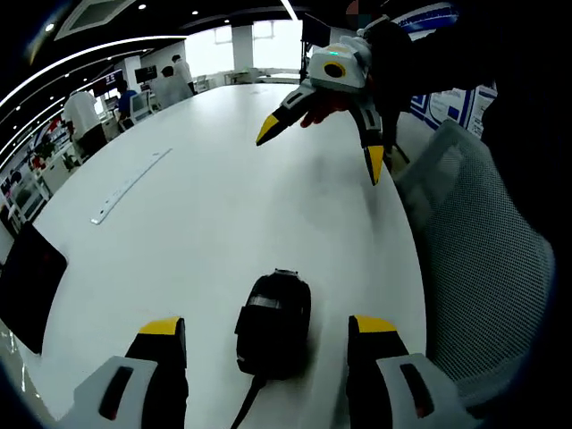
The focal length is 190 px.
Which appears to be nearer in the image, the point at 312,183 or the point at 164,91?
the point at 312,183

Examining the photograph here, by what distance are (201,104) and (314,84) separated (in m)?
0.939

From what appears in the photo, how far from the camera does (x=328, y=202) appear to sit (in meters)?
0.302

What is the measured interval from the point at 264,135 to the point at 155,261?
23.3cm

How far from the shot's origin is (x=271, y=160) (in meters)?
0.387

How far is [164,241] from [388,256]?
326mm

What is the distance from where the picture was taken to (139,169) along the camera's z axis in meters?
0.393

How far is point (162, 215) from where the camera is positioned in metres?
0.281

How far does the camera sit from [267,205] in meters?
0.296

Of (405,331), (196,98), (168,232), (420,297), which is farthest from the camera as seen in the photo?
(196,98)

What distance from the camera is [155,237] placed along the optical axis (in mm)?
252

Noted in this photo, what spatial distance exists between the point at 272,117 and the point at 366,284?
0.836 feet

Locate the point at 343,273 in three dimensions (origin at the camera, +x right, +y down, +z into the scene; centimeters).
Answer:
(8.3, 5.8, 22.0)

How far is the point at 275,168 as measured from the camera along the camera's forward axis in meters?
0.365

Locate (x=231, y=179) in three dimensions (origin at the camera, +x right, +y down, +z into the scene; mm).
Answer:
(-85, -88, 343)

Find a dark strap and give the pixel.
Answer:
(246, 407)

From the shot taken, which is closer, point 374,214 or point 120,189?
point 374,214

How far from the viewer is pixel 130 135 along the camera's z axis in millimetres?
636
